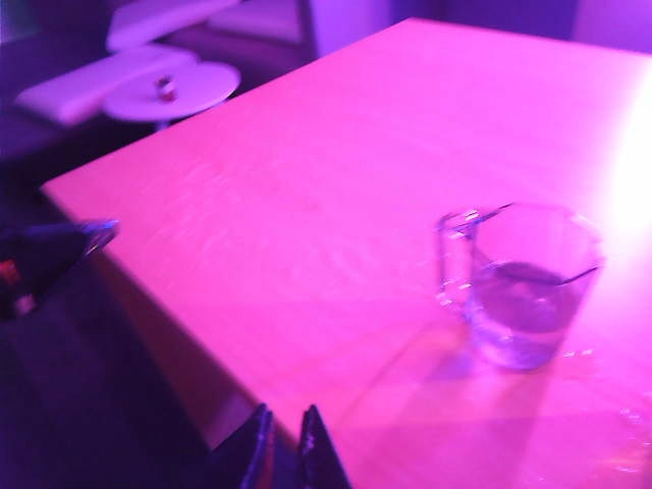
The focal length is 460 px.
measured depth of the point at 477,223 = 0.324 m
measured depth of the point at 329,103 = 0.725 m
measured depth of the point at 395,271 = 0.432 m
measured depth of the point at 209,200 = 0.549 m
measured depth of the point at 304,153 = 0.615 m
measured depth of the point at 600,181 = 0.511 m
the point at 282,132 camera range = 0.663 m
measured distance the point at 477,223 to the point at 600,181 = 0.274 m
